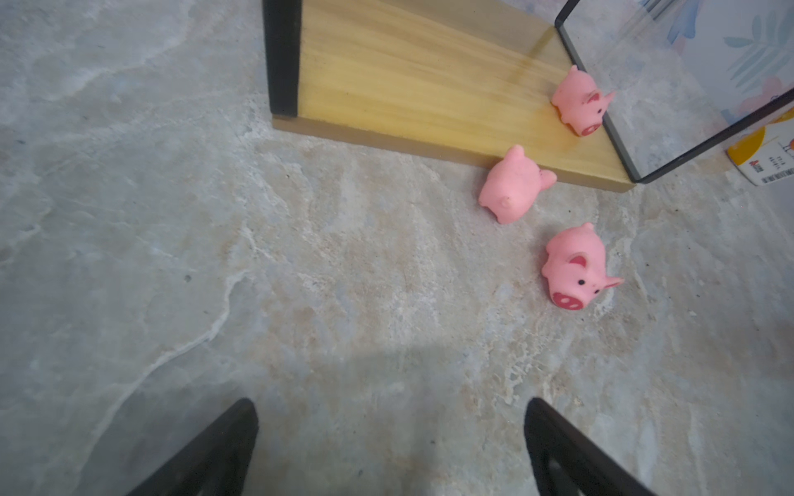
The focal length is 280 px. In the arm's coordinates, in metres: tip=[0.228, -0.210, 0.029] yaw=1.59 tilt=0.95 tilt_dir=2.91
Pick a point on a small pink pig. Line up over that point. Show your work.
Small pink pig: pixel (575, 269)
Where the gripper would land: (370, 412)
Gap right in the image: about 0.110 m
Gap up in the image: about 0.064 m
Image right, in the arm's axes = (cos(yaw), sin(yaw)) = (cos(1.59), sin(1.59)) = (-0.019, 1.000)
Image up, in the arm's axes = (-sin(yaw), cos(yaw)) = (-1.000, -0.019)
Move = gap right * image right + gap up * image up = 0.110 * (-0.019, 1.000) + 0.064 * (-1.000, -0.019) = (-0.066, 0.109) m
Target = tip + move = (0.228, -0.210) + (-0.066, 0.109) = (0.162, -0.101) m
Distance to move = sqrt((-0.066)^2 + 0.109^2) = 0.127 m
Lined up to begin with (within 0.02 m)? 0.127 >= 0.02, so no
